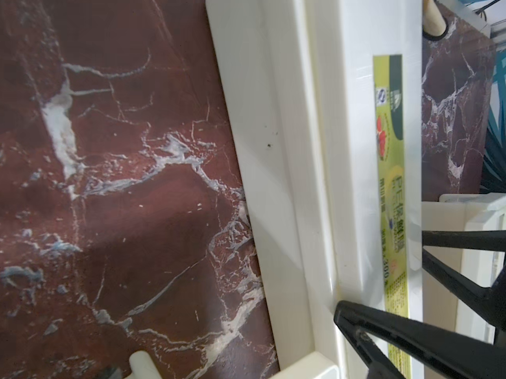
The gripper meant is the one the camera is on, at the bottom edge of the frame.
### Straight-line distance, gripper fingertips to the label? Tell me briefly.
145 millimetres from the fingertips.

